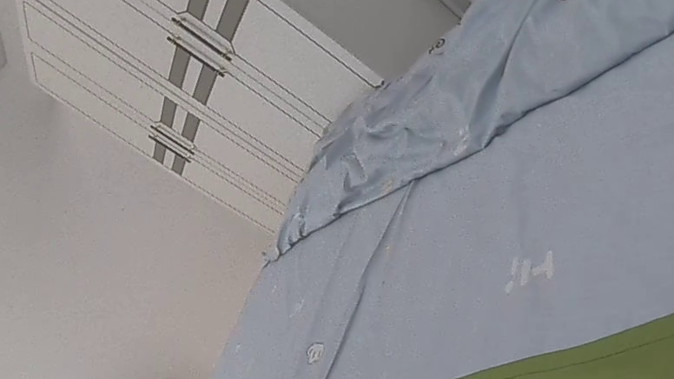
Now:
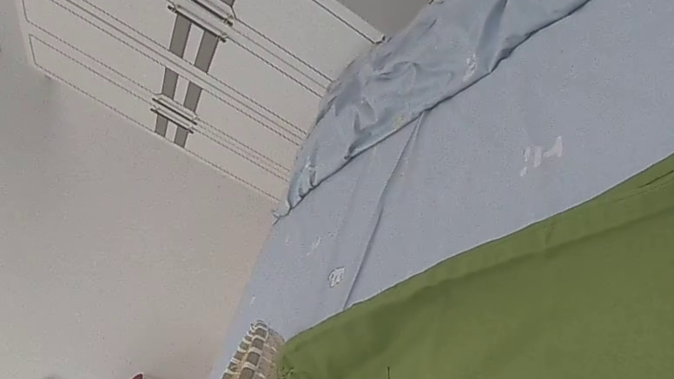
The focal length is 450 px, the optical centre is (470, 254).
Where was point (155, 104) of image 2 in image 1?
[154, 132]
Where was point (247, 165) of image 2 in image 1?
[243, 197]
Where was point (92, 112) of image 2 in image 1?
[92, 133]
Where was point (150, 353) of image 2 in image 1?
[140, 378]
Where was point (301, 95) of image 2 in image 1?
[299, 133]
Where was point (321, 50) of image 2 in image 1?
[320, 91]
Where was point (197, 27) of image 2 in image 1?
[196, 59]
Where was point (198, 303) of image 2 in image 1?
[189, 331]
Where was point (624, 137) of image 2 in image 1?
[622, 272]
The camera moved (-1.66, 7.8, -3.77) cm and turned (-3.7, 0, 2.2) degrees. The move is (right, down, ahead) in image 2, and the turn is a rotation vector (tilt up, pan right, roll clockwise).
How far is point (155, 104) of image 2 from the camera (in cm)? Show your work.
Same point in image 1: (154, 132)
Lens distortion: too large to triangulate
Depth by eye ≈ 185.8 cm
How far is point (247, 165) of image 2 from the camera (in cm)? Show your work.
Same point in image 1: (243, 197)
Lens distortion: too large to triangulate
Depth by eye ≈ 223.1 cm
